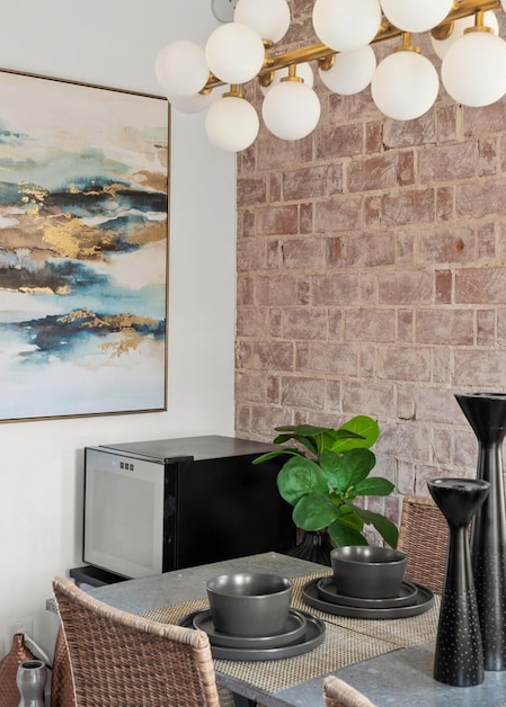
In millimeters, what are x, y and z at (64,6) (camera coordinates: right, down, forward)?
(-599, -1106, 3003)

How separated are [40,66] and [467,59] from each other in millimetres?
1839

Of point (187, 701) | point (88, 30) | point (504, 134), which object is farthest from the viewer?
point (88, 30)

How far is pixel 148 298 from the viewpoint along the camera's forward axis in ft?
10.5

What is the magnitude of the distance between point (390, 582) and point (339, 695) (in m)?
0.78

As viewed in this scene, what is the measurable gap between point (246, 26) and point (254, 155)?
5.66 feet

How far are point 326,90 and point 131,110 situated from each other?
2.15 ft

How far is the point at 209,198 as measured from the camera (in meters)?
3.39

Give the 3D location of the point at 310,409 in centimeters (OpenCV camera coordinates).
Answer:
(19, 19, 319)

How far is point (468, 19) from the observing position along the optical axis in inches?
77.2

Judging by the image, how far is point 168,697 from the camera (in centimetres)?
148

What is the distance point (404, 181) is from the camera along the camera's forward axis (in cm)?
287

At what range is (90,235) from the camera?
10.0ft

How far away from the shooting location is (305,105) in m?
1.76

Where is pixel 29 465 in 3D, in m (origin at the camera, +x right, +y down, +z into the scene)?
(-0.70, 0.35, 2.98)

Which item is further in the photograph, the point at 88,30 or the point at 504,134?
the point at 88,30

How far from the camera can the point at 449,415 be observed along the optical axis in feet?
9.01

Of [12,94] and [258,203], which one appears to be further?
[258,203]

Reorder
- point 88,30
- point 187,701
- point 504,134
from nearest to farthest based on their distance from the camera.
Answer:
1. point 187,701
2. point 504,134
3. point 88,30

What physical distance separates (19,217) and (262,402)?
106 centimetres

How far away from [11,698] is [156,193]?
1683mm

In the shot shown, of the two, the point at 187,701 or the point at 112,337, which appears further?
the point at 112,337

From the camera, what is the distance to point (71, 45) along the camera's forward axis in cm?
303
